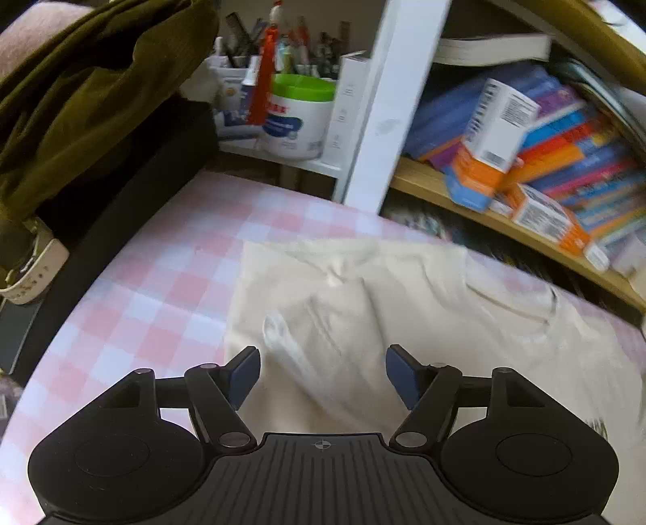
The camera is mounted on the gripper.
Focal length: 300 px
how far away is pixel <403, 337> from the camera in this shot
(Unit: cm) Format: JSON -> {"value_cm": 21.9}
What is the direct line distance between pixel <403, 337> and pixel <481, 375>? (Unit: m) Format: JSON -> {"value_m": 0.073}
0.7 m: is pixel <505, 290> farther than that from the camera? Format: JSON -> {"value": false}
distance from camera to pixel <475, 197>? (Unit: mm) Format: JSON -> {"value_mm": 292}
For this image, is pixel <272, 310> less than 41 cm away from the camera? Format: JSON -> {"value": true}
